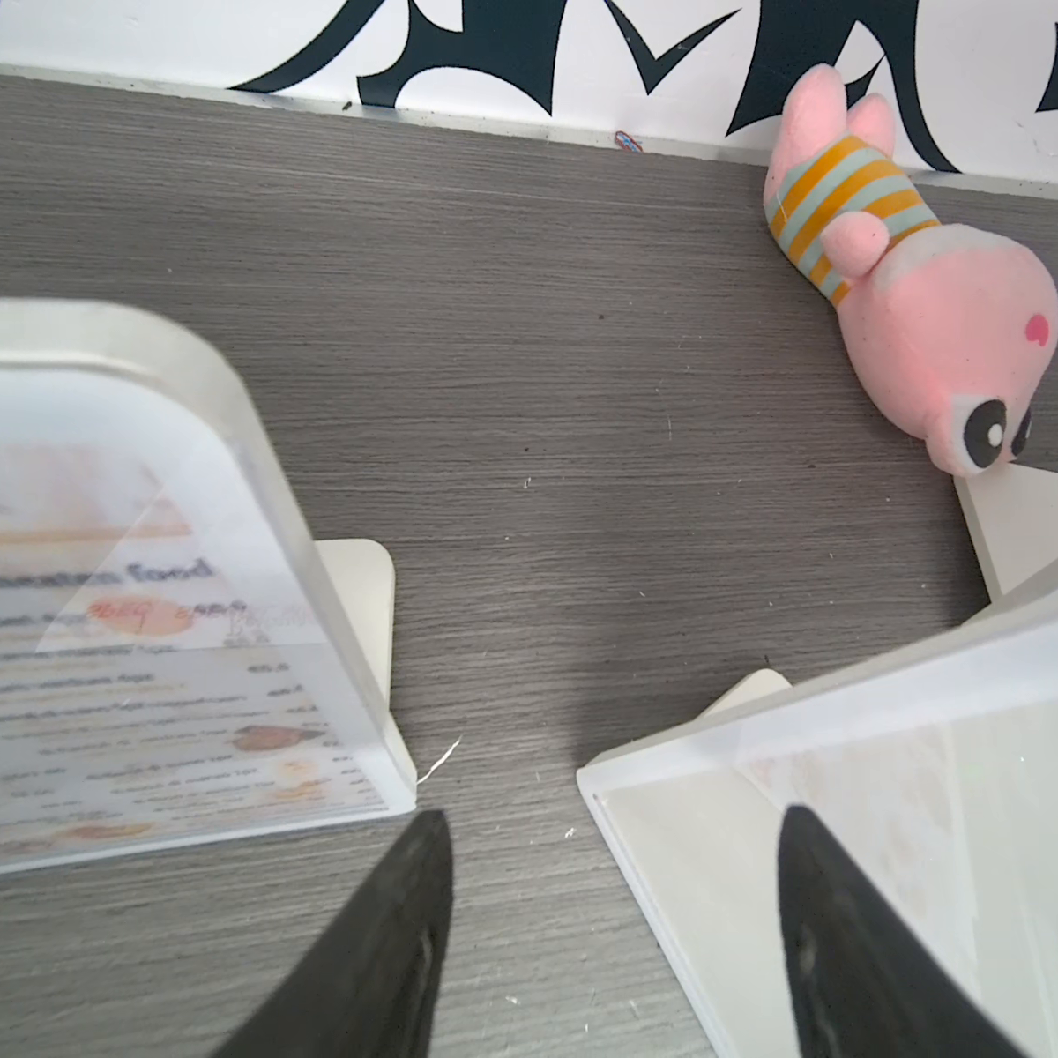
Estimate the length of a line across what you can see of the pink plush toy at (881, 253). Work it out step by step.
Actual size ≈ 18.3 cm
Opposite edges: (776, 143), (1029, 407)
Apparent size = √((1029 - 776)² + (407 - 143)²) = 366 px
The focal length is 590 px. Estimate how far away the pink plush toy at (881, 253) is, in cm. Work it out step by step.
Depth = focal length × actual size / apparent size = 590 × 18.3 / 366 = 29.5 cm
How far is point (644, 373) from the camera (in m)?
0.32
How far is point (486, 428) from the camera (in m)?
0.29
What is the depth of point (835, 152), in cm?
31.2
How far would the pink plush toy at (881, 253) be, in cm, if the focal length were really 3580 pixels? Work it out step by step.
Depth = focal length × actual size / apparent size = 3580 × 18.3 / 366 = 179.0 cm
